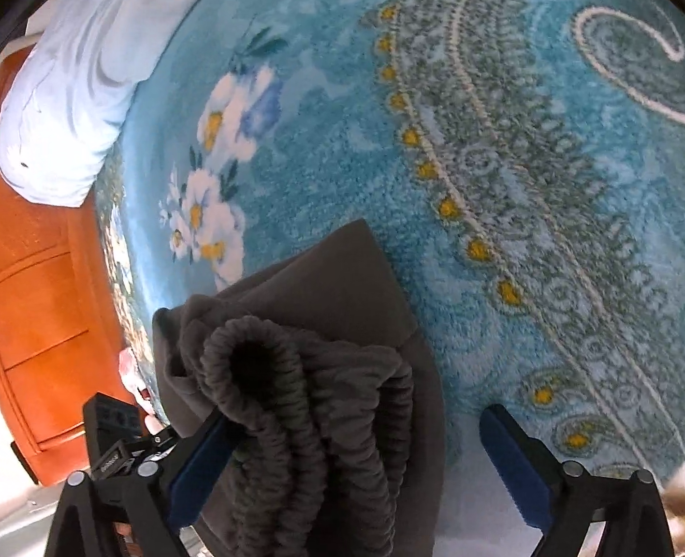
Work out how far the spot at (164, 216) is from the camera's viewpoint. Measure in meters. Approx. 0.251 m
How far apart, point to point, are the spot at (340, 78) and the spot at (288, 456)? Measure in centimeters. Approx. 14.2 cm
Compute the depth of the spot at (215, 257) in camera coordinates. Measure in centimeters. Approx. 19.4 cm
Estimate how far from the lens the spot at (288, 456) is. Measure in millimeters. Approx. 87 mm
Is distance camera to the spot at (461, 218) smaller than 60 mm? No
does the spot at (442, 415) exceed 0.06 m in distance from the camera Yes
